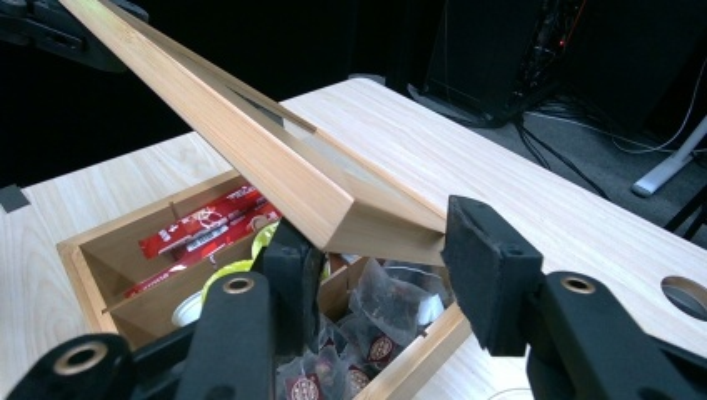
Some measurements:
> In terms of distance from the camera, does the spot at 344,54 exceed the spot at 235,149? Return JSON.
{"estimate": true}
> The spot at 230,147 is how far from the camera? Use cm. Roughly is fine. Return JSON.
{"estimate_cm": 9}
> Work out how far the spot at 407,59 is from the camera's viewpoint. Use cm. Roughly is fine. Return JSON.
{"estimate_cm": 172}
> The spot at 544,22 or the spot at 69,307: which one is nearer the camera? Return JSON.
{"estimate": "spot at 69,307"}
